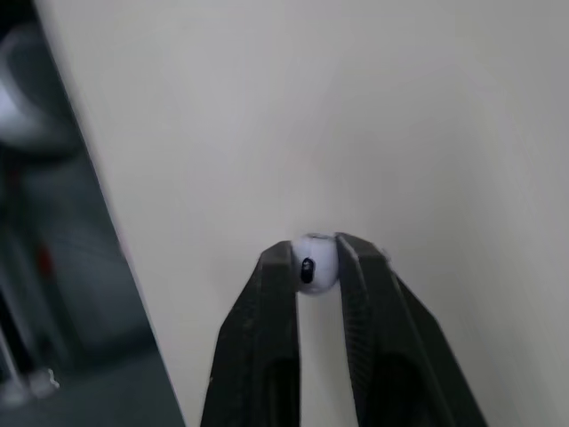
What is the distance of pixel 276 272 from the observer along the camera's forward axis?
7.5 cm

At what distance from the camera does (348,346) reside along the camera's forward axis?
0.08 m

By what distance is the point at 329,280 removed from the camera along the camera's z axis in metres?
0.09

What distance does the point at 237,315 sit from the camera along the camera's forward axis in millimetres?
68

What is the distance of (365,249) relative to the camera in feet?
0.27

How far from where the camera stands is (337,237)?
9.6 centimetres

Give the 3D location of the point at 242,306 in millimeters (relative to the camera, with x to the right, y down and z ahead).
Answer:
(-9, 19, 70)

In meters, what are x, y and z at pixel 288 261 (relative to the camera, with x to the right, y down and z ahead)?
(0.001, 0.011, 0.078)

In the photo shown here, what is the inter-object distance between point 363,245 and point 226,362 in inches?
1.66

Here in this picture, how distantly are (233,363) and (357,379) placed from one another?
0.090ft

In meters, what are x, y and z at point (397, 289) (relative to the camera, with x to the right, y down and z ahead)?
(0.023, 0.015, 0.070)

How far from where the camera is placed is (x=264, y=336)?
0.203 feet

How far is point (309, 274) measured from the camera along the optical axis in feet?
0.30

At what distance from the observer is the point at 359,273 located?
0.240 feet
